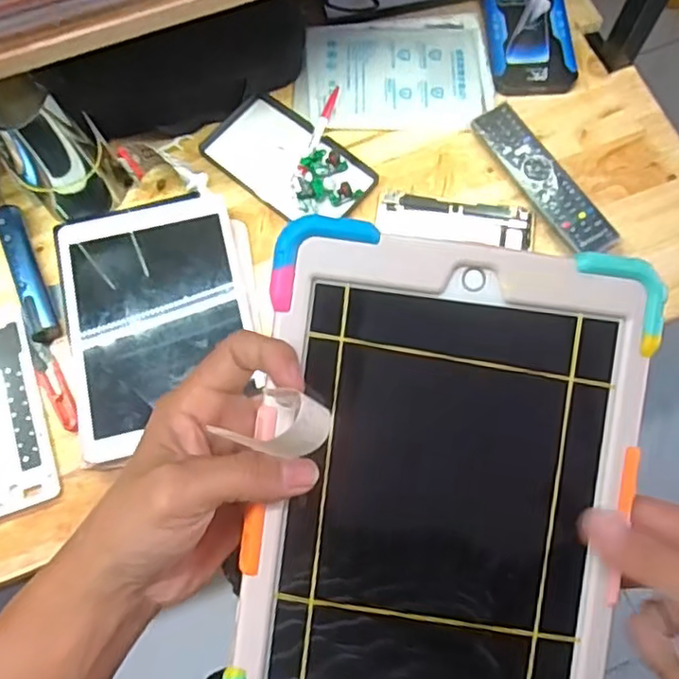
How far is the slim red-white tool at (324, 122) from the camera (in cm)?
73.0
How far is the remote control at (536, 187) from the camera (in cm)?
70.5
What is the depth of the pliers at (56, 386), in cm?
65.6
